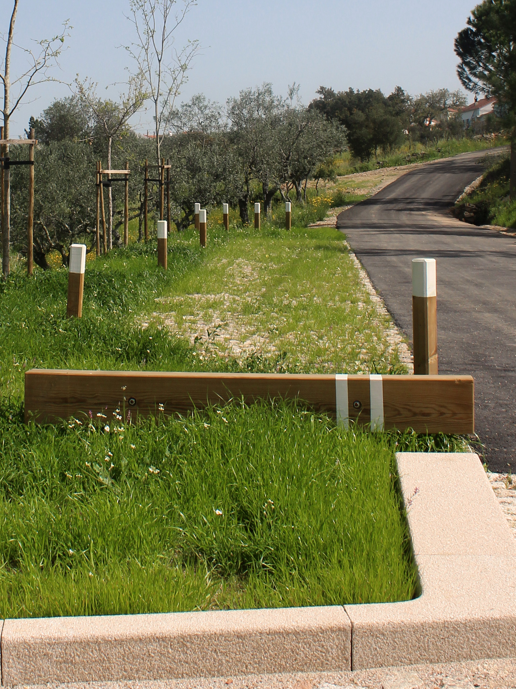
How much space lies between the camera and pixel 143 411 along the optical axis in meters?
5.02

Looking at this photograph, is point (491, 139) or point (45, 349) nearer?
point (45, 349)

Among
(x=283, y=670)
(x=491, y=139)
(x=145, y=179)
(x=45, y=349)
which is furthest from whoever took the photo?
(x=491, y=139)

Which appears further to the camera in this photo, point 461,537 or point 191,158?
point 191,158

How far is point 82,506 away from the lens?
12.6 ft

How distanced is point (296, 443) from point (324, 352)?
3489 millimetres

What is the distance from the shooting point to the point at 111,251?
55.9ft

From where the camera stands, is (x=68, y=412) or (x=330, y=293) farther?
(x=330, y=293)

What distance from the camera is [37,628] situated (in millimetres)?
2907

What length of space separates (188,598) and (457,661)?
0.97 metres

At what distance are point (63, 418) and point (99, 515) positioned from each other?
4.58 ft

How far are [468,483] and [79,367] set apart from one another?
11.0ft

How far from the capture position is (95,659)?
9.53ft

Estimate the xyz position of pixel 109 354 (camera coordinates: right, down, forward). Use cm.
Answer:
(-125, 8, 716)

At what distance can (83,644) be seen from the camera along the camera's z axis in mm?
2882

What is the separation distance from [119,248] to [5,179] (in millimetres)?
6630

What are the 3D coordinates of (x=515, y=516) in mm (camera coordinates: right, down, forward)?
(1291, 859, 4412)

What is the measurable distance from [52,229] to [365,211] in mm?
13451

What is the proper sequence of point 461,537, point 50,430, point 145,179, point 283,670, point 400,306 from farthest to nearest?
1. point 145,179
2. point 400,306
3. point 50,430
4. point 461,537
5. point 283,670

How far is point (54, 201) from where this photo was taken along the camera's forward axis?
3529 centimetres

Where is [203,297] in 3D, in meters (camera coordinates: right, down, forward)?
(-0.77, -0.67, 12.04)

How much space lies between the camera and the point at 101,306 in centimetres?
985

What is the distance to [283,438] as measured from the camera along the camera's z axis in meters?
4.57
